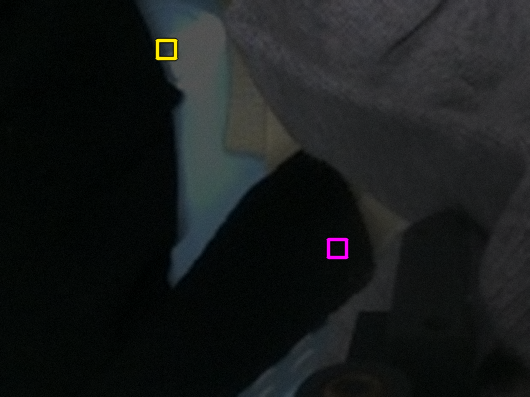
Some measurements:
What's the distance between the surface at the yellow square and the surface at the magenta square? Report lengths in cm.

9.1

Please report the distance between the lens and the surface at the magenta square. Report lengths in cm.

24.6

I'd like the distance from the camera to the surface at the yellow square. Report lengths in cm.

27.1

